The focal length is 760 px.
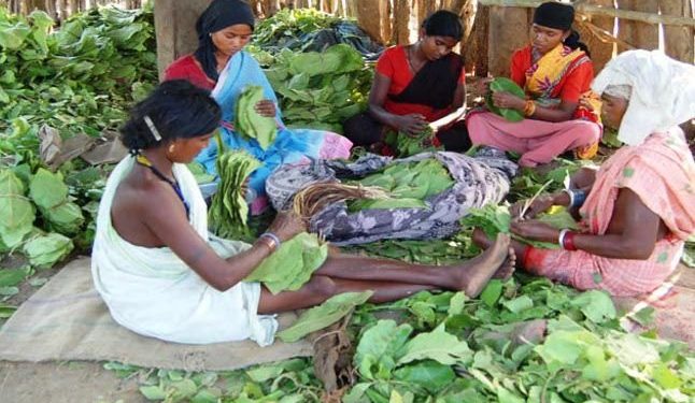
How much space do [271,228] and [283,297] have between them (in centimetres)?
26

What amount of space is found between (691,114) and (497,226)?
2.86 feet

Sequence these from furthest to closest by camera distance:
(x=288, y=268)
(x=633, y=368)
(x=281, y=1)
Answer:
(x=281, y=1)
(x=288, y=268)
(x=633, y=368)

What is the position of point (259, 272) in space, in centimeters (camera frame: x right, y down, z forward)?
(-32, 26, 276)

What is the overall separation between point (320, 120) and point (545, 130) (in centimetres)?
140

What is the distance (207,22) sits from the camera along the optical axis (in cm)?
370

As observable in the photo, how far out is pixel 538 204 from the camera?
325 cm

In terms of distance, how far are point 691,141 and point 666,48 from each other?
596 mm

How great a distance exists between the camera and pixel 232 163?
3.22 m

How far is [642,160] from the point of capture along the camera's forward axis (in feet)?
8.70

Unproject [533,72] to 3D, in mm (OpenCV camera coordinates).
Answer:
(1089, -758, 4453)

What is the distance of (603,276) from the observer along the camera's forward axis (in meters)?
3.00

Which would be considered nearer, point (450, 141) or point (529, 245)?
point (529, 245)

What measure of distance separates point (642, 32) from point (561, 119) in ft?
3.21

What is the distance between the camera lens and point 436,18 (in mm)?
4227

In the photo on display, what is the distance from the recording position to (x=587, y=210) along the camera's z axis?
299 centimetres

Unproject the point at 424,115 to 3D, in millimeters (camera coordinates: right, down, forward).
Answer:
(488, -546, 4809)

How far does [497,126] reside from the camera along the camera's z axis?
450 cm

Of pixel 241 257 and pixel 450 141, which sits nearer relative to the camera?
pixel 241 257

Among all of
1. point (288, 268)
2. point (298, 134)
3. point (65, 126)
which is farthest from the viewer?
point (65, 126)

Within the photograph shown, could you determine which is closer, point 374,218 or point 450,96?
point 374,218

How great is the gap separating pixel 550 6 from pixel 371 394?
2.66 meters

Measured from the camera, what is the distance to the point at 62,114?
5.23 meters
